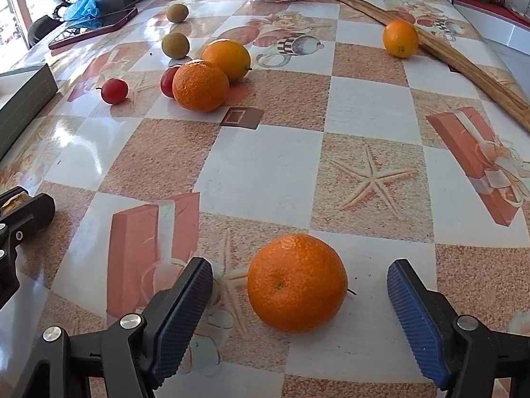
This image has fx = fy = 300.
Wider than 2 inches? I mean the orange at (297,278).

No.

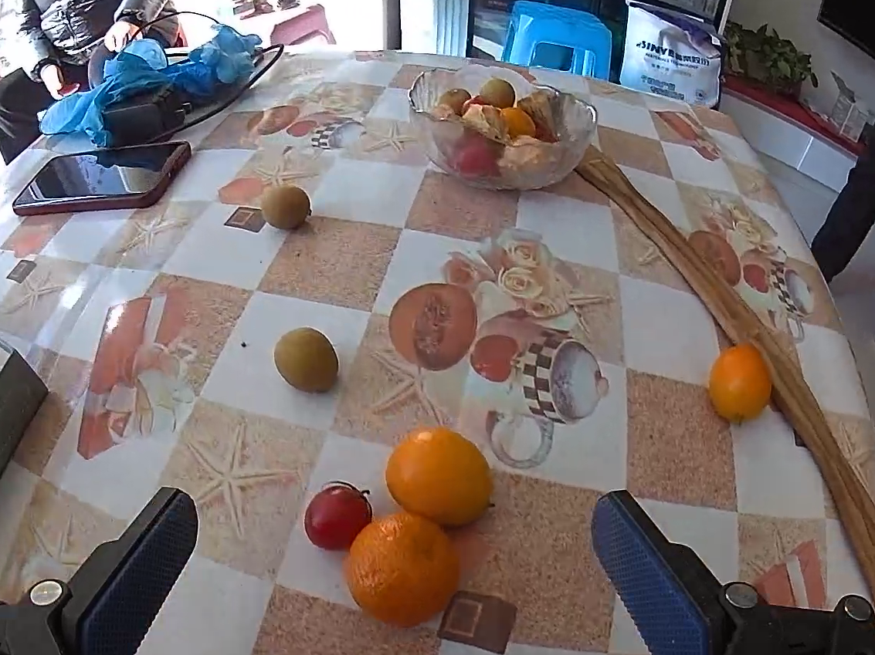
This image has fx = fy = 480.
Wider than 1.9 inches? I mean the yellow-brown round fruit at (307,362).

No.

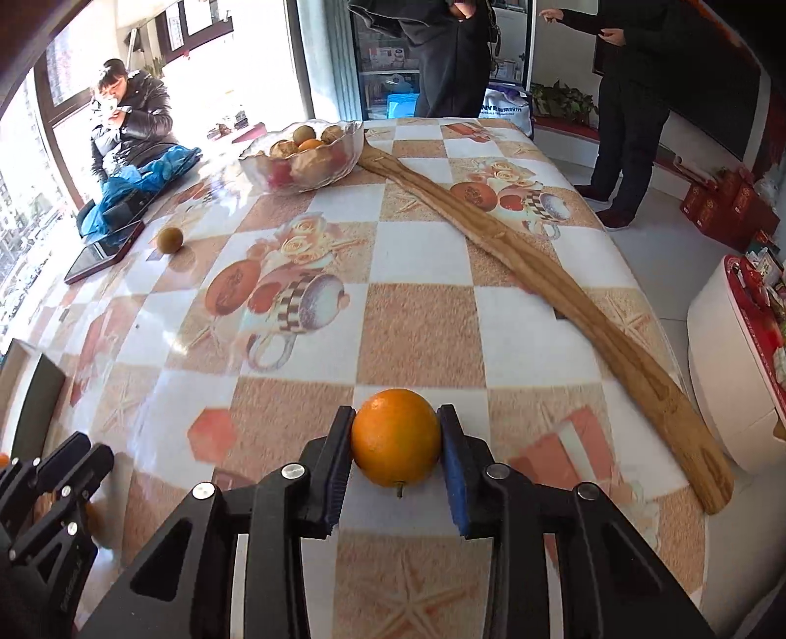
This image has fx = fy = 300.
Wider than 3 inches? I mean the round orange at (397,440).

No.

